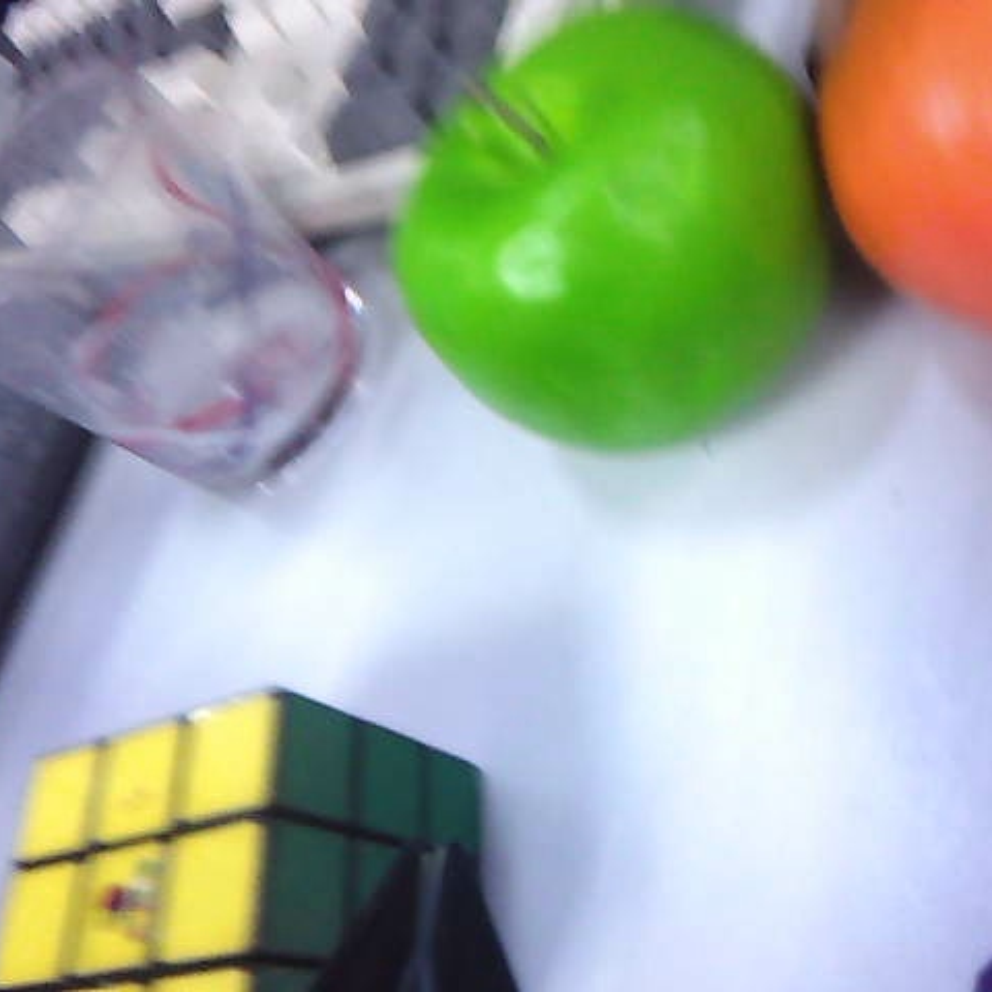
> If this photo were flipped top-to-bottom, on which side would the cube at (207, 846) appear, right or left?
Left
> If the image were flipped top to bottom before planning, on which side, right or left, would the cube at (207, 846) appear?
Left
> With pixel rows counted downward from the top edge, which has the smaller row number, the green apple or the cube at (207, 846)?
The green apple
